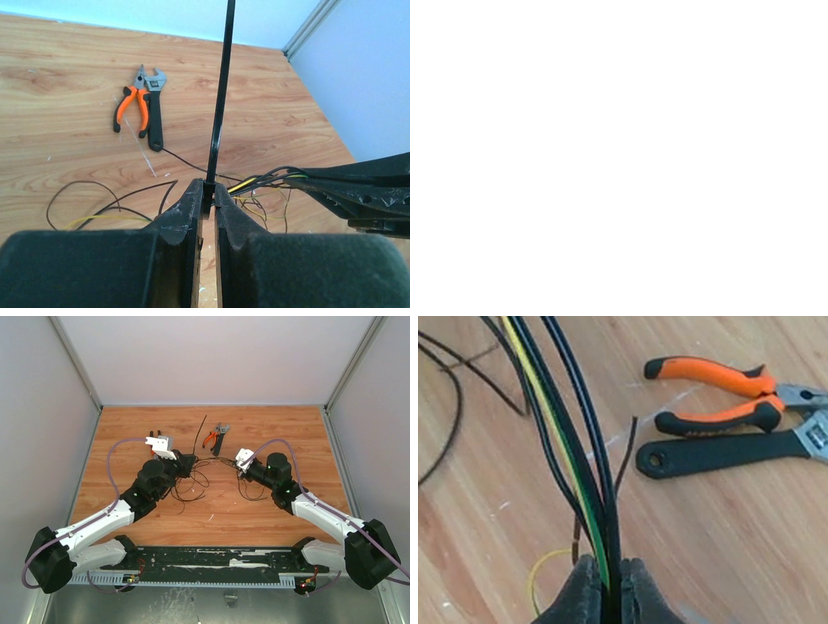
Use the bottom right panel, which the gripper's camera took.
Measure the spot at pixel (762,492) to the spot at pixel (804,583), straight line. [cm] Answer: Roughly 6.5 cm
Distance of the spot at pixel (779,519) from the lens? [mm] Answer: Roughly 397 mm
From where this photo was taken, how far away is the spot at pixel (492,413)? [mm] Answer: Roughly 347 mm
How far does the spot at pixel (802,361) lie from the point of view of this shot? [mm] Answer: Roughly 477 mm
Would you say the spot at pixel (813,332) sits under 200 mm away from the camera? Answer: No
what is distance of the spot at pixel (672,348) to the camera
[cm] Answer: Roughly 42.7 cm
